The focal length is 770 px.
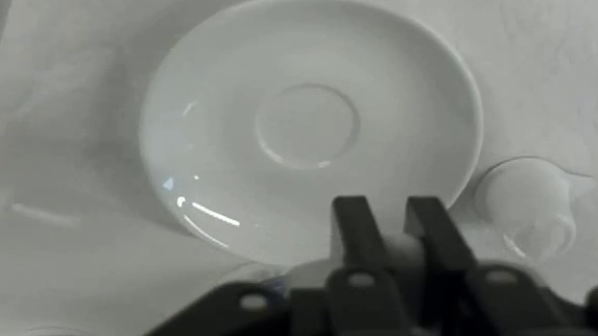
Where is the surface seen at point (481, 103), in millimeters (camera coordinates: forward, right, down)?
(282, 66, -23)

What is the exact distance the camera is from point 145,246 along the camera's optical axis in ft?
1.072

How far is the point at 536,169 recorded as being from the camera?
30.2 centimetres

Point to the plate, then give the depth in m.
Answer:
(308, 51), 0.264 m

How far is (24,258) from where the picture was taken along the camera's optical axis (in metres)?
0.330

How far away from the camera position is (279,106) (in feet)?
0.914

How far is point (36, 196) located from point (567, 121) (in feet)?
0.687

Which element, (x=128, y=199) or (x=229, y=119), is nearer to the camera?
(x=229, y=119)

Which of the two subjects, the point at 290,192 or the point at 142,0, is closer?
the point at 142,0

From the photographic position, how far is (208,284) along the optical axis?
343 mm

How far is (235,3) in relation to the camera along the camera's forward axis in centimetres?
25.6

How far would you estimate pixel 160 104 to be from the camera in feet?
0.880

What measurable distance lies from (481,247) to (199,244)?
0.120 meters

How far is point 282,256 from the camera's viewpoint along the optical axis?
318mm

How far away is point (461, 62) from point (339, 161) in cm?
6.0

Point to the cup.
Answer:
(310, 273)

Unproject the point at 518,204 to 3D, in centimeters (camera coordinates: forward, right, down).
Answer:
(30.9, 8.6, 1.4)

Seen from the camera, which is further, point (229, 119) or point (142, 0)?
point (229, 119)

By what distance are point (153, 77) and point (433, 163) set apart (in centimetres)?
10.8
